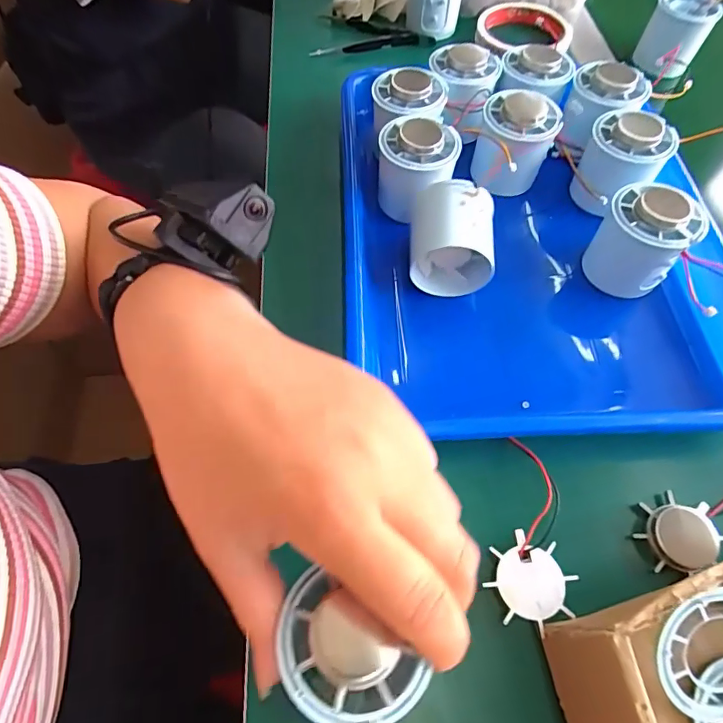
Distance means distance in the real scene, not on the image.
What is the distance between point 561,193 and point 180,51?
21.18 inches

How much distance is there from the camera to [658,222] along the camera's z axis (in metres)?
0.27

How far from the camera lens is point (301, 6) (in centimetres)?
50.0

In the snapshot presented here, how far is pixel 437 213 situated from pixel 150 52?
1.847 feet

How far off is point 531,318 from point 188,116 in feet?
2.10

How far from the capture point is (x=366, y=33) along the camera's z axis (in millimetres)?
461

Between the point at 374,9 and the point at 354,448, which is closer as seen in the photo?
the point at 354,448

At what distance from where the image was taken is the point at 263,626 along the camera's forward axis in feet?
0.56

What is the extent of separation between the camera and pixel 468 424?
24.3cm

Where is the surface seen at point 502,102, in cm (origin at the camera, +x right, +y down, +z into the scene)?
(10.0, -18.3, 32.7)

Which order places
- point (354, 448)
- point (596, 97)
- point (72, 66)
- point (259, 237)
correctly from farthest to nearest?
point (72, 66), point (596, 97), point (259, 237), point (354, 448)

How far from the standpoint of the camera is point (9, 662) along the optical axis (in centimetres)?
19.2

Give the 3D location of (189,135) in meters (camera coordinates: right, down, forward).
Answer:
(-0.277, -0.364, 0.746)

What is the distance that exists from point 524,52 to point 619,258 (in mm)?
184

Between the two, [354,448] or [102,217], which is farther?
[102,217]

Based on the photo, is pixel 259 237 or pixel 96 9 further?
pixel 96 9

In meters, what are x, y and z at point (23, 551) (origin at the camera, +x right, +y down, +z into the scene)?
(-0.154, 0.087, 0.211)

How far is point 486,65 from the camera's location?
1.143 feet

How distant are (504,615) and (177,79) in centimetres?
75.1

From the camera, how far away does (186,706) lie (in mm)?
359

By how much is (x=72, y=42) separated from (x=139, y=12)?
5.16 inches

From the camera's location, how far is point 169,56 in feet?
2.02

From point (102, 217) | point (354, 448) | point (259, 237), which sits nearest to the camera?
point (354, 448)
